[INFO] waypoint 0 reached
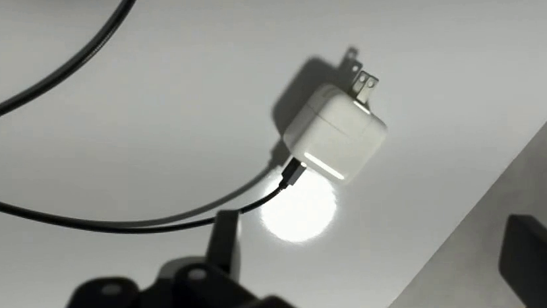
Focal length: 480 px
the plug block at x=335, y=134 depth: 268 mm
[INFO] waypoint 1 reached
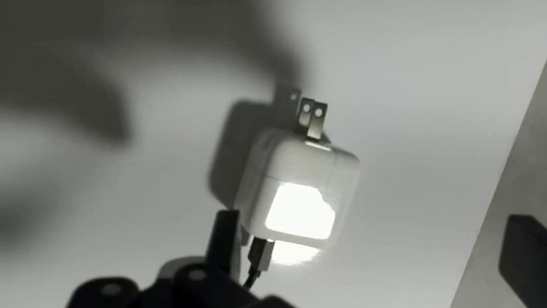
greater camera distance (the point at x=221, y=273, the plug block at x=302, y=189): the plug block at x=302, y=189
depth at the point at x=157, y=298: 113 mm
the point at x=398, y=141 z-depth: 246 mm
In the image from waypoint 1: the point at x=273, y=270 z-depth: 240 mm
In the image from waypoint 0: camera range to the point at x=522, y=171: 340 mm
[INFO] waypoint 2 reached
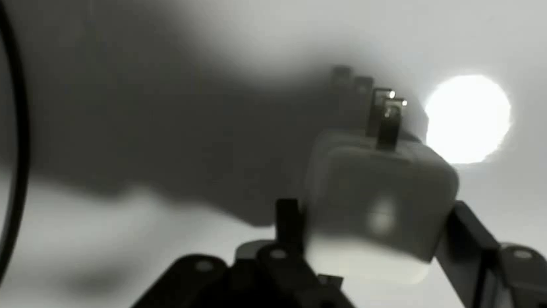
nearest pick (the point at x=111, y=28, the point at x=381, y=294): the point at x=111, y=28
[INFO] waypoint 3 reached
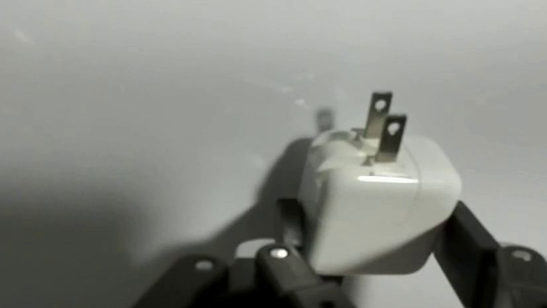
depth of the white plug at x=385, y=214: 140 mm
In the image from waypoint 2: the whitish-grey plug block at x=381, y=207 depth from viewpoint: 148 mm
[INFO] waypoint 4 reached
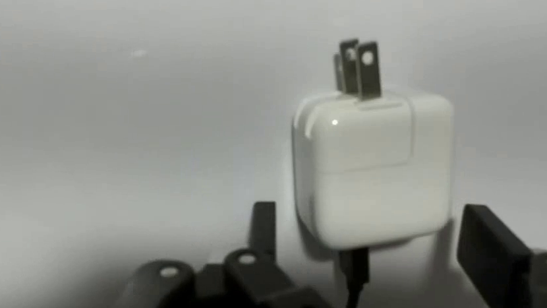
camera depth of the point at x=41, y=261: 153 mm
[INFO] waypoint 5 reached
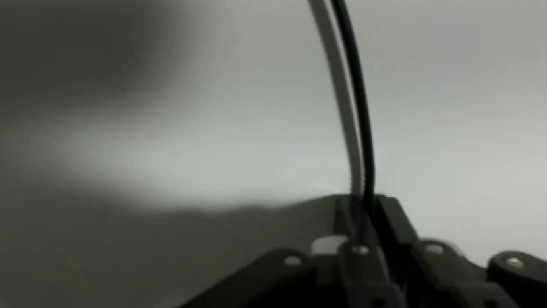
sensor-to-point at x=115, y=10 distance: 140 mm
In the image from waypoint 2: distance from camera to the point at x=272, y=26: 157 mm
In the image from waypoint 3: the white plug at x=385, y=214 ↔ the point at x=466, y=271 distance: 30 mm
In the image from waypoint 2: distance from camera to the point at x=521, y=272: 115 mm
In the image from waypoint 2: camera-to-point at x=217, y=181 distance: 174 mm
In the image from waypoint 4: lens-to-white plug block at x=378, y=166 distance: 140 mm
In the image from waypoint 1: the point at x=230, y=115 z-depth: 213 mm
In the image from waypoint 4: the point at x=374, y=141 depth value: 137 mm
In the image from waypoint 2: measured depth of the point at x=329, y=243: 152 mm
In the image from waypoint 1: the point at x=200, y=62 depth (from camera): 203 mm
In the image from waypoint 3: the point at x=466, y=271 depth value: 140 mm
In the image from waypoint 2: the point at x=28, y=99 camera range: 158 mm
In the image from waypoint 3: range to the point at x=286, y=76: 161 mm
